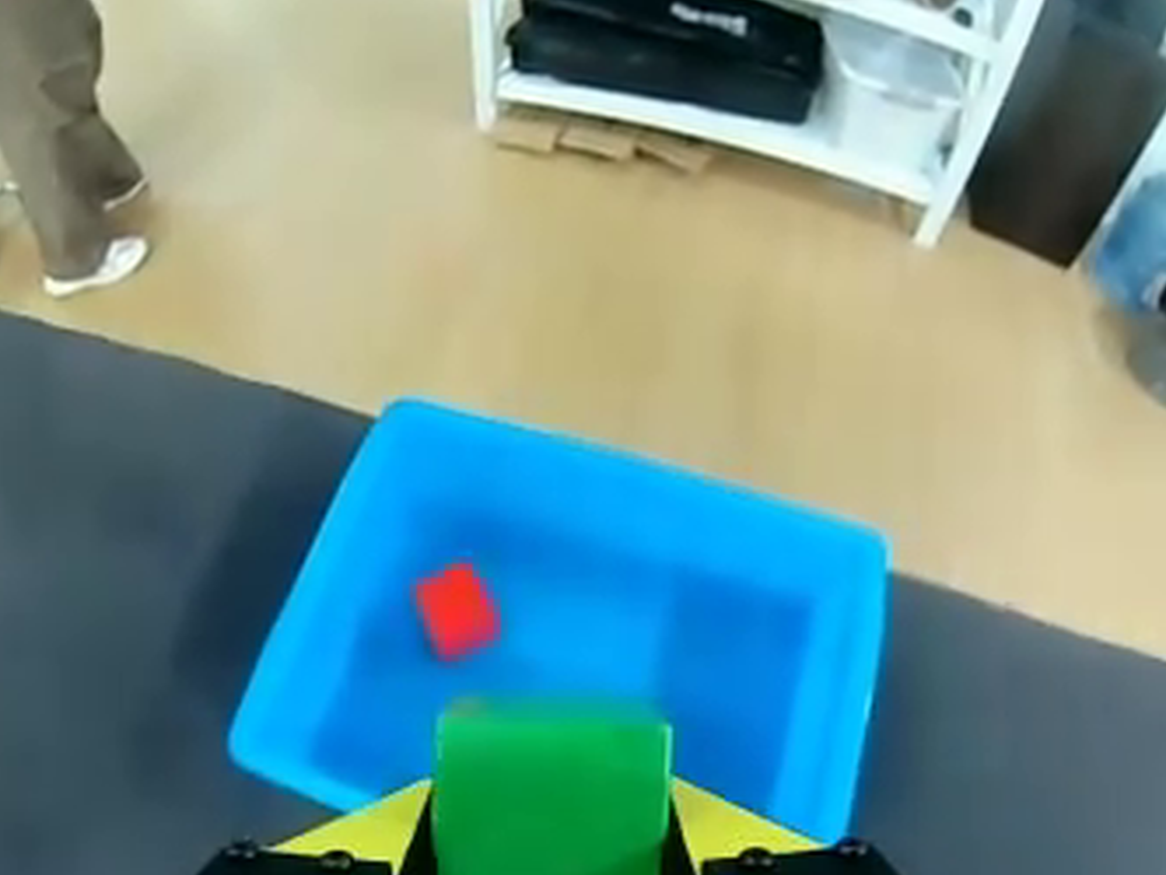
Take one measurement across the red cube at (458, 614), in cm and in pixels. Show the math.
Real span ≈ 3.8 cm
Edges: (441, 568), (472, 650)
Apparent span = √((472 - 441)² + (650 - 568)²) = 88 px
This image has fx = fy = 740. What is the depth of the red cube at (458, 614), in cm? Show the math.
Depth = focal length · real span / apparent span = 740 · 3.8 / 88 = 32.0 cm
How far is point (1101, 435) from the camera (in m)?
1.315
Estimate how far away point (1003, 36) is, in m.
1.023
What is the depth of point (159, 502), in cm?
37.1
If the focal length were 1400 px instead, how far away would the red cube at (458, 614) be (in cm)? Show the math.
Depth = focal length · real span / apparent span = 1400 · 3.8 / 88 = 60.5 cm
